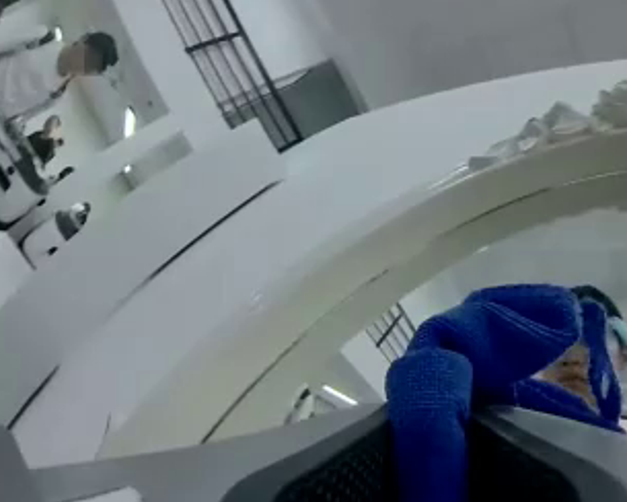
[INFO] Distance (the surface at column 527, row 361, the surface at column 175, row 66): 4.07m
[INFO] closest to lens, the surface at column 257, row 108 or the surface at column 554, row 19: the surface at column 554, row 19
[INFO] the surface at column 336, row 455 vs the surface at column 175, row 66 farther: the surface at column 175, row 66
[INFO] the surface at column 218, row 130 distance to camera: 3.51m
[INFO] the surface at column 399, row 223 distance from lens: 0.23m
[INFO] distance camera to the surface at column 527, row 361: 0.08m
